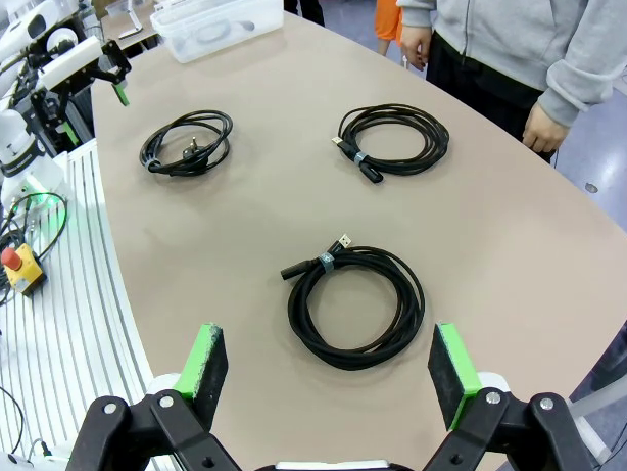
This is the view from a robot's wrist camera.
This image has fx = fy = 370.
(1) What is the depth value of the surface at (33, 198)? Roughly is fine.
Solution: 29 inches.
(2) How much distance separates the camera from the surface at (262, 167)? Roughly is fine.
Solution: Roughly 21 inches from the viewpoint.
(3) The surface at (256, 313) — depth? Roughly is fine.
Solution: The surface at (256, 313) sits about 15 inches away.
(4) Is the surface at (97, 77) at a shallower depth than the surface at (532, 142)? Write 1 for yes and 0 for no.
Solution: 1
(5) How far is the surface at (595, 122) to the surface at (135, 338)? Roughly is fine.
Solution: approx 108 inches
(6) What is the distance between the camera and the surface at (595, 122)? Roughly is fine.
Solution: Roughly 74 inches from the viewpoint.
(7) Could you estimate how far the surface at (135, 338) is from the camera? Roughly is fine.
Solution: Maybe 21 inches.
(8) Straight-line distance, the surface at (97, 77) to the surface at (256, 313)? Roughly is fine.
Solution: Looks like 15 inches.
